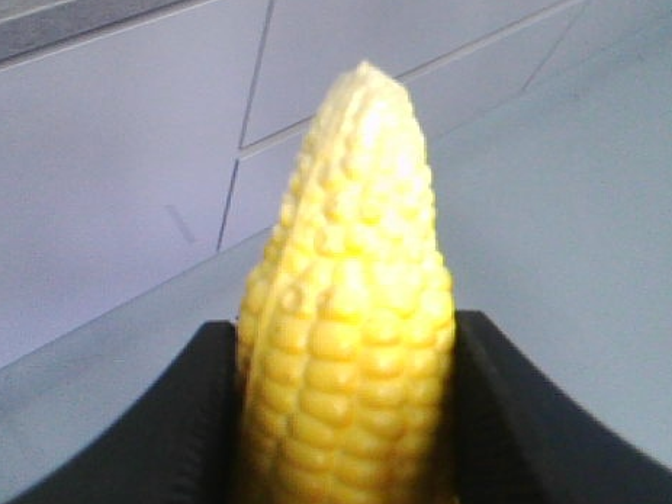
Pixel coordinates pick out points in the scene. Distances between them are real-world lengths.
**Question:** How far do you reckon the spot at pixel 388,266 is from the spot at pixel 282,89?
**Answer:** 30.7 in

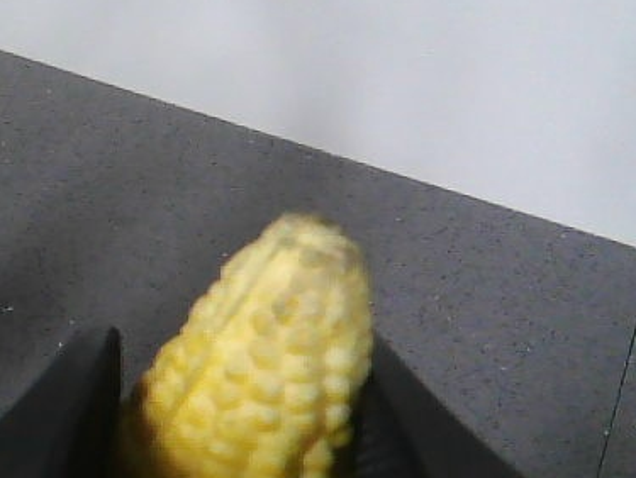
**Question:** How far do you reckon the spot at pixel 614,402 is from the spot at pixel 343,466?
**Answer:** 22.1 in

